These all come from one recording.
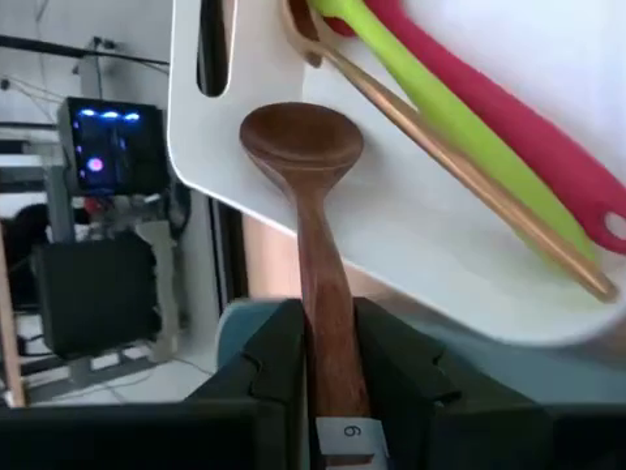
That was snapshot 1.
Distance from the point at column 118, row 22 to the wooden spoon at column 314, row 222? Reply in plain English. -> The direct distance between the wooden spoon at column 314, row 222 and the point at column 118, row 22 works out to 312.3 cm.
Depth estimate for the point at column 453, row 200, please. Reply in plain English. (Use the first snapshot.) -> In camera coordinates, the point at column 453, row 200 has a depth of 18.7 cm.
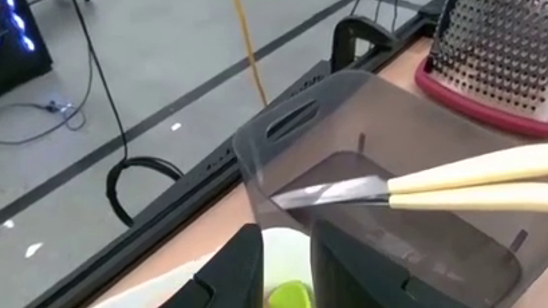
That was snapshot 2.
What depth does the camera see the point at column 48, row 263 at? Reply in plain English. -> The range from the camera to the point at column 48, row 263 is 135.2 cm.
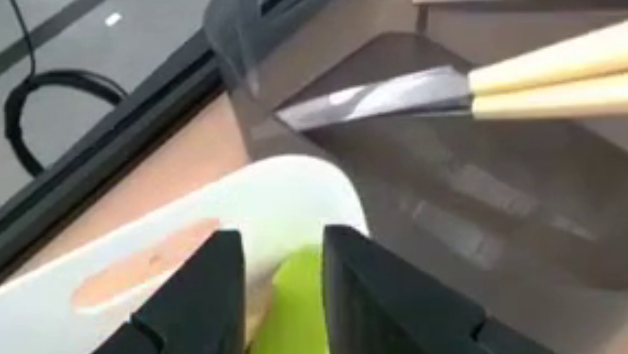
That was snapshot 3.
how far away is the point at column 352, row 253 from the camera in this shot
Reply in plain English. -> The camera is separated from the point at column 352, row 253 by 9.5 cm.
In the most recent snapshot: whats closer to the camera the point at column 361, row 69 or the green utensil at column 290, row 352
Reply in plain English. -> Comparing the point at column 361, row 69 and the green utensil at column 290, row 352, the smaller distance from the camera belongs to the green utensil at column 290, row 352.
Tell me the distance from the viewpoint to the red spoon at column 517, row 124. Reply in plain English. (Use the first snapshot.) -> The image puts the red spoon at column 517, row 124 at a depth of 14.9 cm.
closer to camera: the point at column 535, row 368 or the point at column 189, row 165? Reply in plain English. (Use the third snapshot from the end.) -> Between the point at column 535, row 368 and the point at column 189, row 165, the lens is nearest to the point at column 535, row 368.
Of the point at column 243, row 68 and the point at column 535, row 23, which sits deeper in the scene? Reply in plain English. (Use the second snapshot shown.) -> In terms of distance to the camera, between the point at column 243, row 68 and the point at column 535, row 23 the larger belongs to the point at column 243, row 68.
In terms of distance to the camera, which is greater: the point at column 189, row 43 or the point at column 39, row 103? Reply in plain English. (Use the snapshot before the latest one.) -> Measured from the camera, the farther of the point at column 189, row 43 and the point at column 39, row 103 is the point at column 189, row 43.
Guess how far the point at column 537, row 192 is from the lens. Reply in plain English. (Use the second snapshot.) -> The point at column 537, row 192 has a depth from the camera of 26.3 cm.
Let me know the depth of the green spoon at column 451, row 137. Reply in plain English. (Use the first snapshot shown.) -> The camera is separated from the green spoon at column 451, row 137 by 14.4 cm.
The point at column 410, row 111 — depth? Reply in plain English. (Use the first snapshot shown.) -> The point at column 410, row 111 is at a depth of 14.8 cm.
